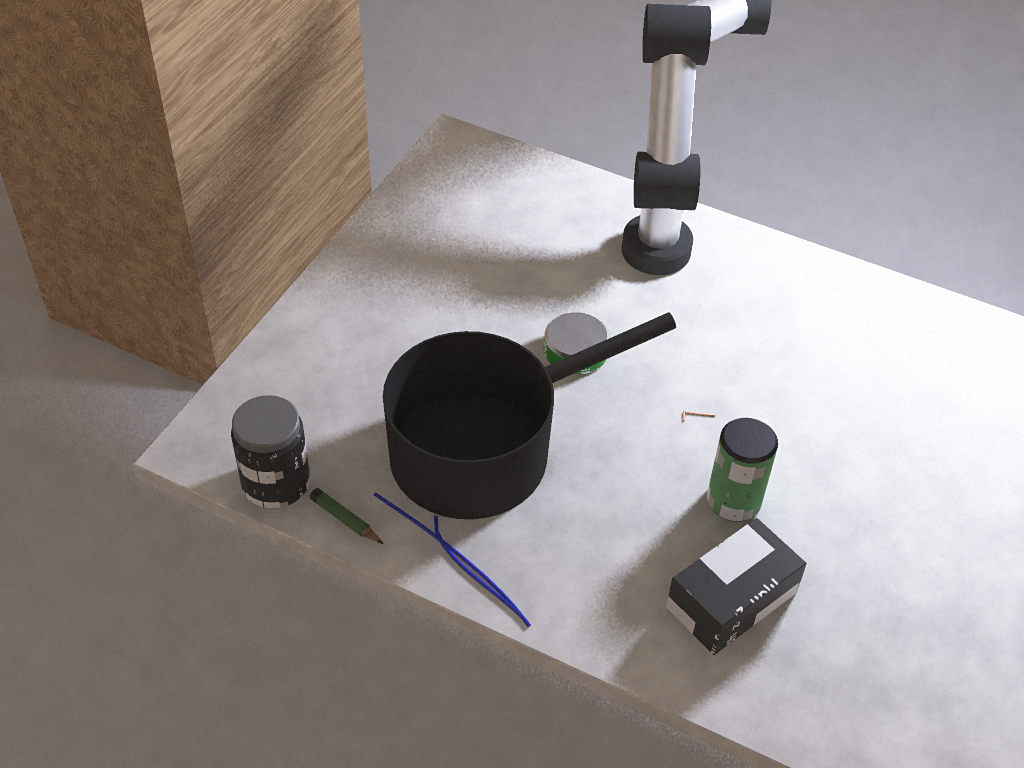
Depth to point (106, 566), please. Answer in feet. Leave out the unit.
7.9
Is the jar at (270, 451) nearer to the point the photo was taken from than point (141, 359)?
Yep
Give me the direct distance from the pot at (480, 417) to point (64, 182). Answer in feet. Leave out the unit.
3.6
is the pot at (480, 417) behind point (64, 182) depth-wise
Nope
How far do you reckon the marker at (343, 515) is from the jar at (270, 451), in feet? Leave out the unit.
0.4
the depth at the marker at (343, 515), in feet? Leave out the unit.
5.3
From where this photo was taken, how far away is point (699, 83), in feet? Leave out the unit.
11.0
